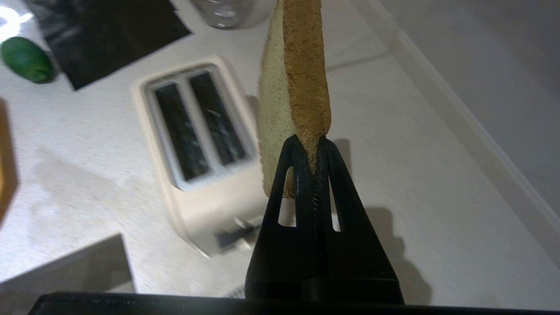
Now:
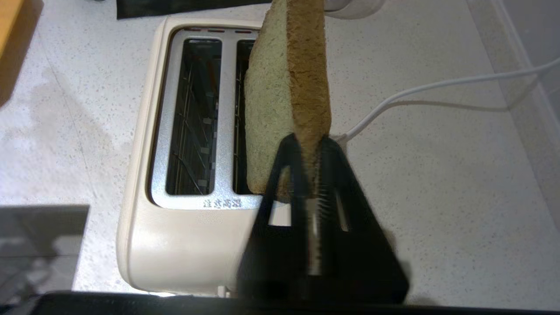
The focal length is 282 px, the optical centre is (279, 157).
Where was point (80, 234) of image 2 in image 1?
[124, 254]
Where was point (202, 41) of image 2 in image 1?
[166, 87]
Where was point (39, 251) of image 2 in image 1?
[100, 277]
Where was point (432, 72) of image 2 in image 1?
[328, 46]
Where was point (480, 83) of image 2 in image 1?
[364, 41]
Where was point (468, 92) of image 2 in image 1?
[358, 51]
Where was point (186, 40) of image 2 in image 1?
[156, 90]
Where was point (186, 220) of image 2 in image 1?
[204, 190]
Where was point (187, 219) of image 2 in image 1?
[205, 190]
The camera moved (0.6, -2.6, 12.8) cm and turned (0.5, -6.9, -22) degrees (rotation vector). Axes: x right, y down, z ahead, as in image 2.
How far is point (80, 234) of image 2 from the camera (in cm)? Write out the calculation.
In image 1: (124, 254)
Lens distortion: small
Corrected for the turn = (124, 254) rotated by (-0.5, 6.9, 22) degrees = (141, 196)
Parallax in x = 141 - 80 = 61 px
Pixels from centre = 141 - 279 = -138 px
Depth = (focal length * move right - pixels from centre * move ahead) / parallax = (282 * 0.6 - (-138) * 12.8) / 61 = (169.2 - (-1766.4)) / 61 = 1935.6 / 61 = 31.7 cm
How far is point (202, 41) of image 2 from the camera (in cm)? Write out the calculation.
In image 1: (166, 87)
Lens distortion: small
Corrected for the turn = (166, 87) rotated by (-0.5, 6.9, 22) degrees = (235, 62)
Parallax in x = 235 - 202 = 33 px
Pixels from centre = 235 - 279 = -44 px
Depth = (focal length * move right - pixels from centre * move ahead) / parallax = (282 * 0.6 - (-44) * 12.8) / 33 = (169.2 - (-563.2)) / 33 = 732.4 / 33 = 22.2 cm
